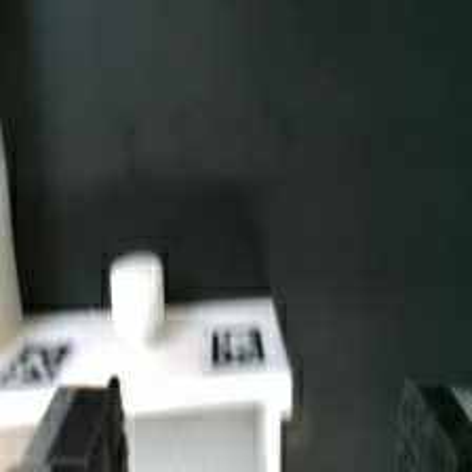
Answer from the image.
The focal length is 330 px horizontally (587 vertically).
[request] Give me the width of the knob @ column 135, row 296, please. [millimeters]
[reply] Just about 19 mm.
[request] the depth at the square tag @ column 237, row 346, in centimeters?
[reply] About 12.9 cm.
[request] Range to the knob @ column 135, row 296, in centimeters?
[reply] I'd estimate 12.3 cm.
